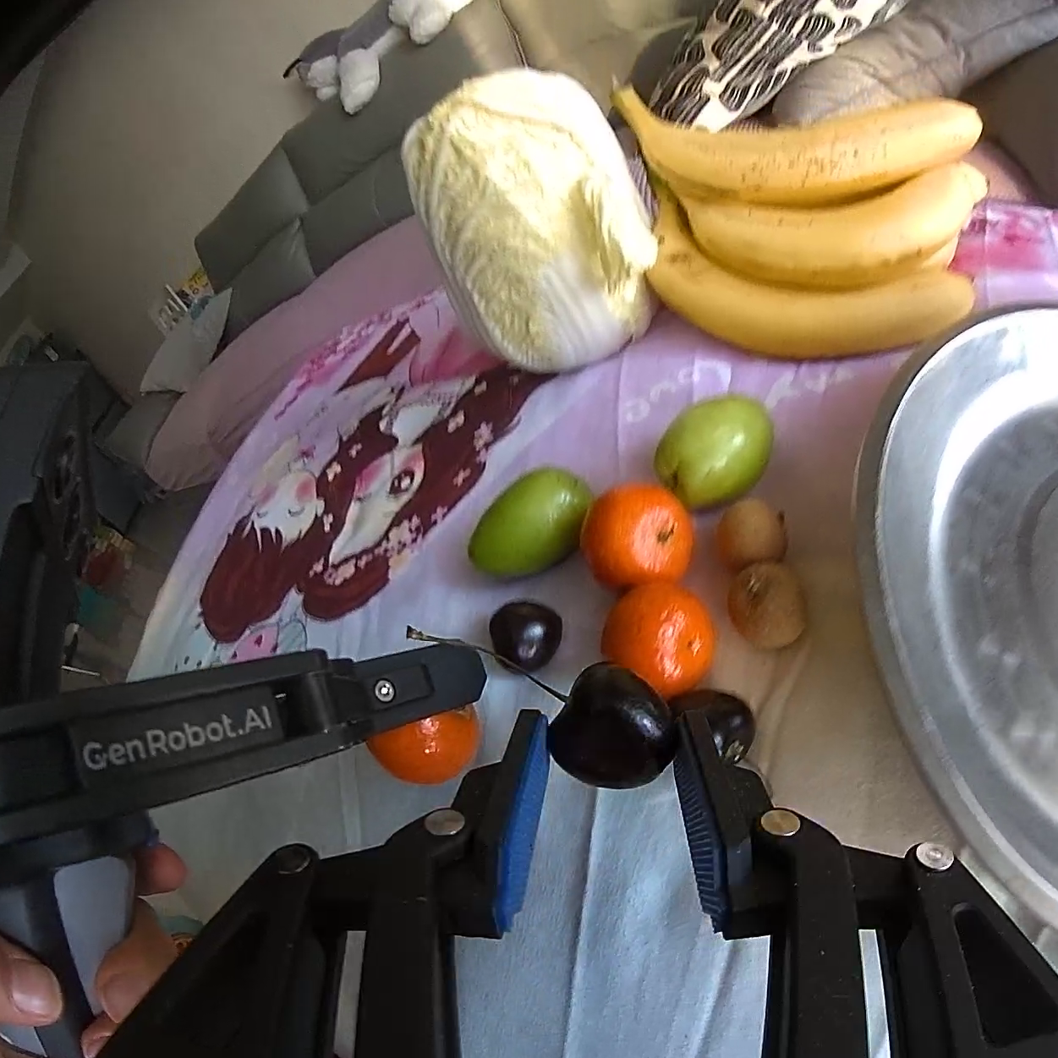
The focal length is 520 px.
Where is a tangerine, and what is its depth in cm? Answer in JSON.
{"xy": [659, 634], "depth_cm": 14.9}
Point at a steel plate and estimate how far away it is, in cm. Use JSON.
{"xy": [1025, 703], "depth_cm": 11.4}
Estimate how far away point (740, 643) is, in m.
0.16
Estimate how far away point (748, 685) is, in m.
0.15
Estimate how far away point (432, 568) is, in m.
0.24
